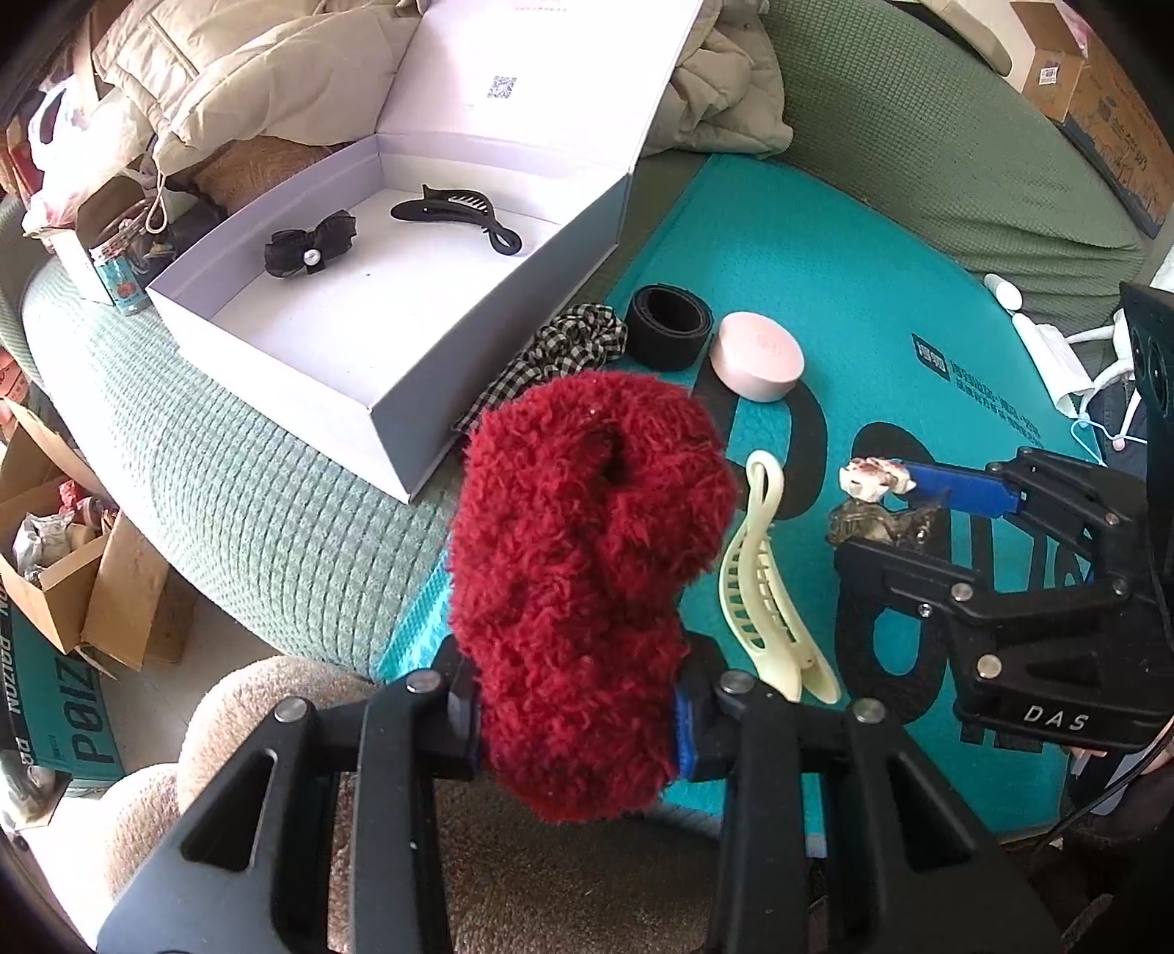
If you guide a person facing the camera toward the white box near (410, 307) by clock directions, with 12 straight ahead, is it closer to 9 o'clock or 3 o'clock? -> 3 o'clock
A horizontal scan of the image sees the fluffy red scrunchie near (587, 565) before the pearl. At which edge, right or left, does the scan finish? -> left
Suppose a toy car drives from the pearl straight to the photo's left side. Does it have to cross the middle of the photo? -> no
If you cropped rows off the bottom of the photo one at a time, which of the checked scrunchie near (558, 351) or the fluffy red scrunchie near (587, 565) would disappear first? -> the fluffy red scrunchie
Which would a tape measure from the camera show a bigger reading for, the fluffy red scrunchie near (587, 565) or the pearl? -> the pearl
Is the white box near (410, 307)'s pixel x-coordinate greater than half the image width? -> no
